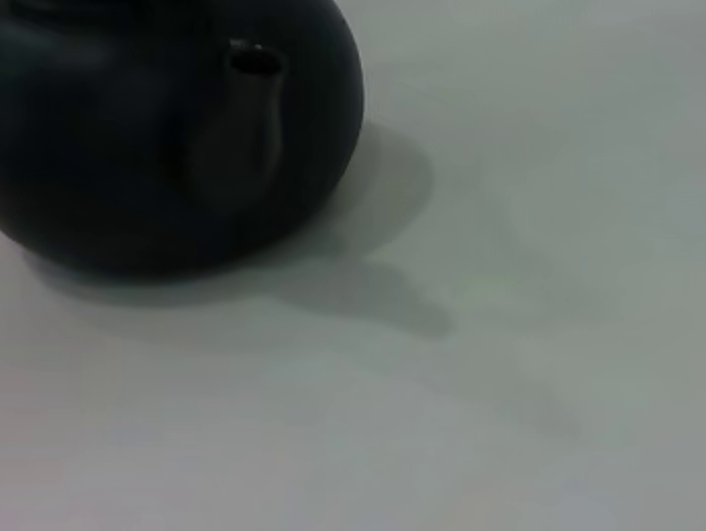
closer: the point at <519, 321> or the point at <184, 519>: point at <184, 519>
the point at <413, 280>–the teapot at <141, 129> distance (cm): 9.1
depth at the point at <194, 293> (cm): 39.0
depth reading for the teapot at <141, 129> (cm): 35.0
the point at <354, 344> z distance from camera (cm): 35.3
the point at <413, 280> camera distance (cm): 37.6
